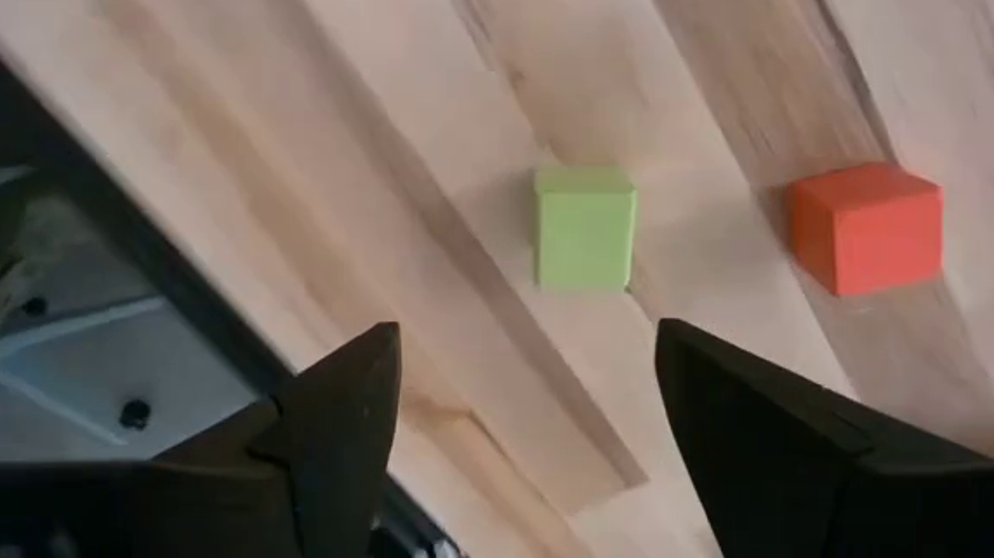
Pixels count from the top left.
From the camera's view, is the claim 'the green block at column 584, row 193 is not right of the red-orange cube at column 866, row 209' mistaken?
no
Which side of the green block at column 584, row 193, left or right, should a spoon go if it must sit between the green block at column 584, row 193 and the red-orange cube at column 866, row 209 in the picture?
right
